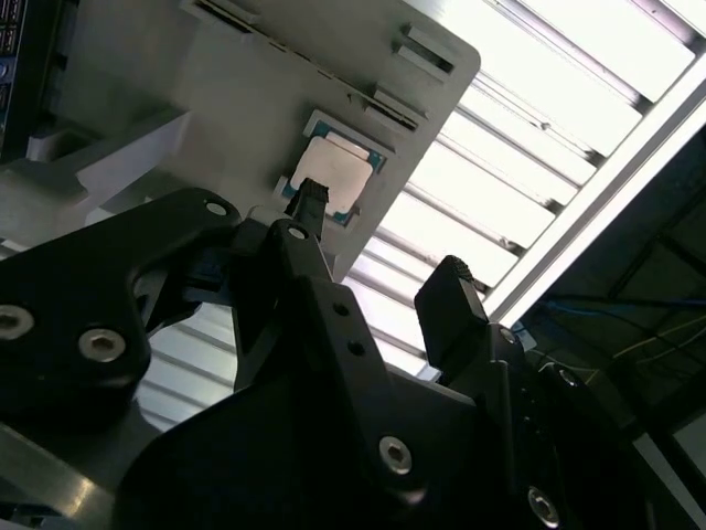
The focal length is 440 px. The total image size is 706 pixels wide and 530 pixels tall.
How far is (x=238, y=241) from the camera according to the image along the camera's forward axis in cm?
10.9

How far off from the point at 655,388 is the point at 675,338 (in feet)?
0.712

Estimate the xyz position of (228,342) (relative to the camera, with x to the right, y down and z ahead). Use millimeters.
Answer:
(-105, 69, 374)

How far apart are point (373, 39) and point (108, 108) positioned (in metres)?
0.170

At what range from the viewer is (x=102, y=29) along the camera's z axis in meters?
0.251

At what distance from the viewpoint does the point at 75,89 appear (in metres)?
0.268

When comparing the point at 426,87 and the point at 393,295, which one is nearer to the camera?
the point at 426,87

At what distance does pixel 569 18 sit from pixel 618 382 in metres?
1.368

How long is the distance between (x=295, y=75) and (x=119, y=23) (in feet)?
0.341

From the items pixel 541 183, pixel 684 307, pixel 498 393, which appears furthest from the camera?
pixel 684 307

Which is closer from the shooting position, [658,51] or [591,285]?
[658,51]

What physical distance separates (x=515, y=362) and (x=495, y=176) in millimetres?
211

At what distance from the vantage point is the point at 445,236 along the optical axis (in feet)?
1.044

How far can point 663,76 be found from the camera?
263mm

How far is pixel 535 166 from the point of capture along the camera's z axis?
0.957 feet

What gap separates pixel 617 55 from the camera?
258mm

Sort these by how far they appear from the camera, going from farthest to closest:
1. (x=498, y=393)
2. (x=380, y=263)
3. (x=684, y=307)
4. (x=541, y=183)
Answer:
1. (x=684, y=307)
2. (x=380, y=263)
3. (x=541, y=183)
4. (x=498, y=393)

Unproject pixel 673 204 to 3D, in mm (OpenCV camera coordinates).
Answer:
(851, -151, 1141)

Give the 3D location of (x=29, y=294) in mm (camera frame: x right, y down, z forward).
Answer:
(-48, 5, 65)

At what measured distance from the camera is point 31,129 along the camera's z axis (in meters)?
0.270

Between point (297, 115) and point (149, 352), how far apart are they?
0.754ft

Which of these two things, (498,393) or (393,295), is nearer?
(498,393)

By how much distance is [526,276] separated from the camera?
0.332m
